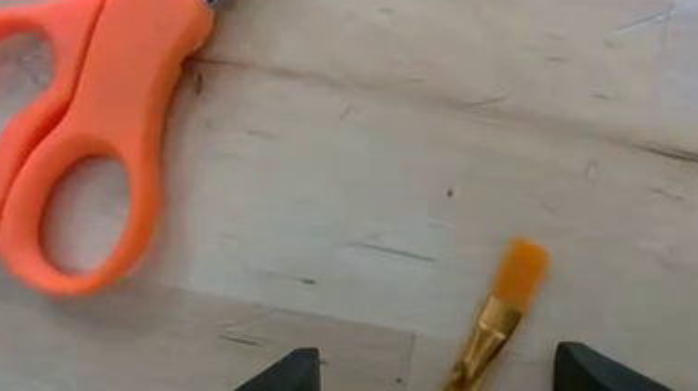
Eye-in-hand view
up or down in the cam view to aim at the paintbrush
up
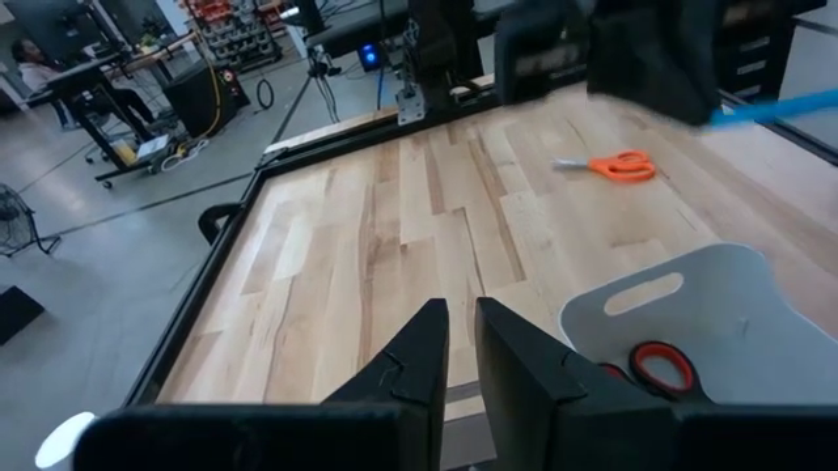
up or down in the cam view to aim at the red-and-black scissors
down
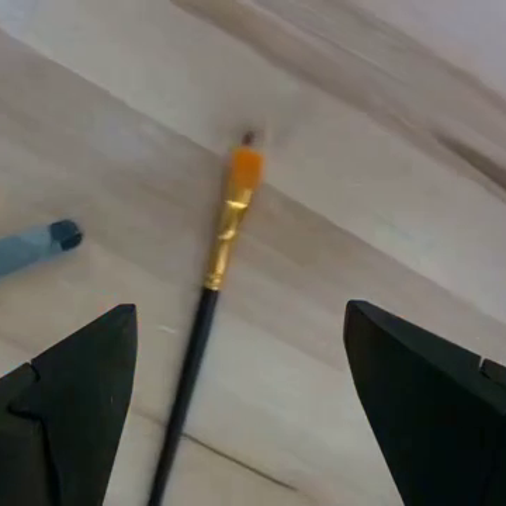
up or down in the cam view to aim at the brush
up
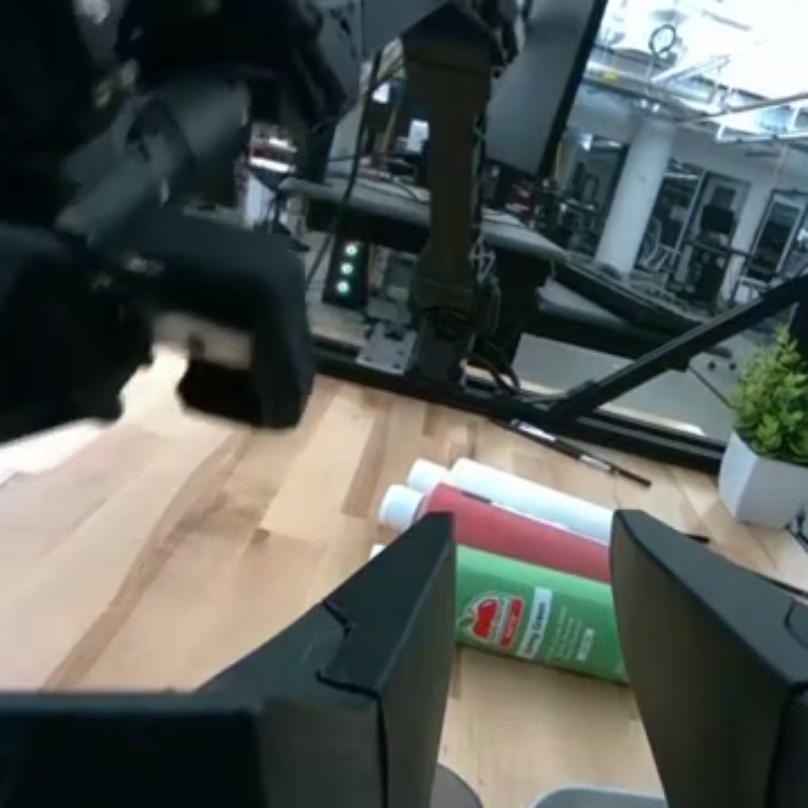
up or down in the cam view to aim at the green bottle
down
